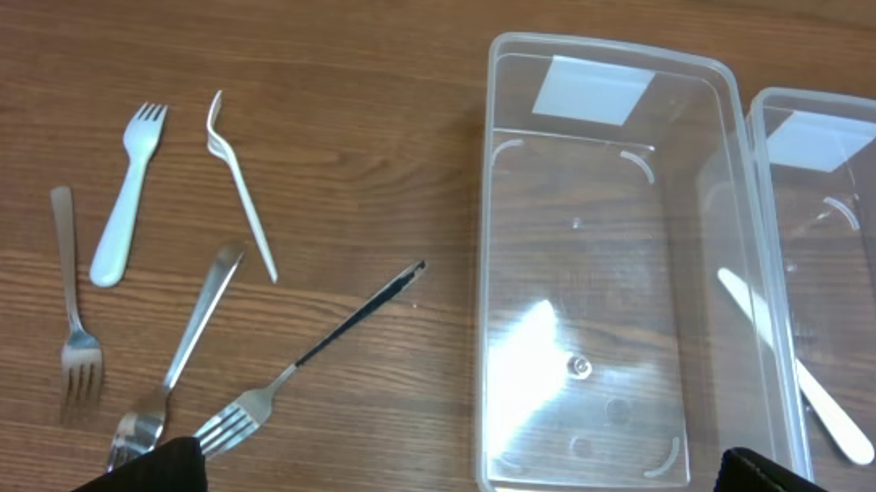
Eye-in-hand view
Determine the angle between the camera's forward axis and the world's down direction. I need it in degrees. Roughly 24°
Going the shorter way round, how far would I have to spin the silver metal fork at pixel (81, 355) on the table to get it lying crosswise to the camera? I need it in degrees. Roughly 75°
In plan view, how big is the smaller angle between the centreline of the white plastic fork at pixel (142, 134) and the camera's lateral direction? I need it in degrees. Roughly 90°
